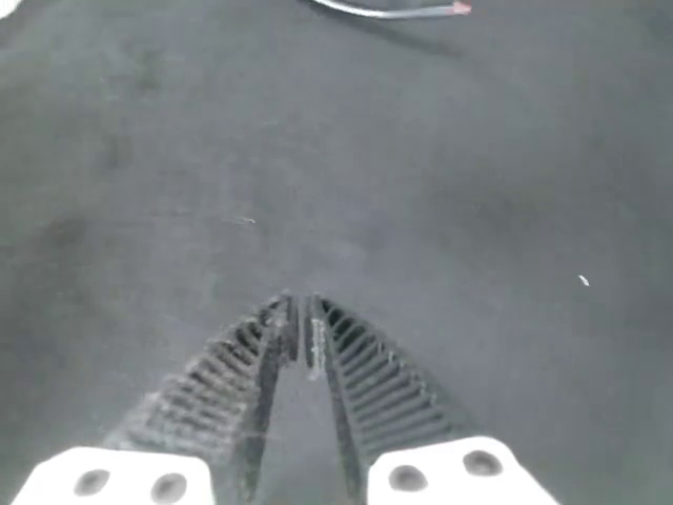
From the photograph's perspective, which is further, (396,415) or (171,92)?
(171,92)

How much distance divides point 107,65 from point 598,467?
26.9 centimetres

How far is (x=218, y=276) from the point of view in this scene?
19.8cm

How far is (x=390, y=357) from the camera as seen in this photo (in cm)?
10.1

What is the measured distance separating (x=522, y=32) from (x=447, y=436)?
0.165m

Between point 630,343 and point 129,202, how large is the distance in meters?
0.219

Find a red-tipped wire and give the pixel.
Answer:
[421, 12]

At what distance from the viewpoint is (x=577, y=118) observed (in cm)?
19.3

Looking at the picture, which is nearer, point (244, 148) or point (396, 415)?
point (396, 415)

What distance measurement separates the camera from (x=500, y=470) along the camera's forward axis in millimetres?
75

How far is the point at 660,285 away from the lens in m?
0.204

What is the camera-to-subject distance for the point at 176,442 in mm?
81

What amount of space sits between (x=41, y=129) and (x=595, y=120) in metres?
0.220

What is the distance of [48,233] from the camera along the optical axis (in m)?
0.193

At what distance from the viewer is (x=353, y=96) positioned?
7.43 inches

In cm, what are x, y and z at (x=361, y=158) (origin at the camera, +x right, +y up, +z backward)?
(1.2, 3.5, -19.2)

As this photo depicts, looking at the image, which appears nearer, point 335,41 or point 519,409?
point 335,41

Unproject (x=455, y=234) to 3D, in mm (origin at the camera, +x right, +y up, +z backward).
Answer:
(52, 5, -198)
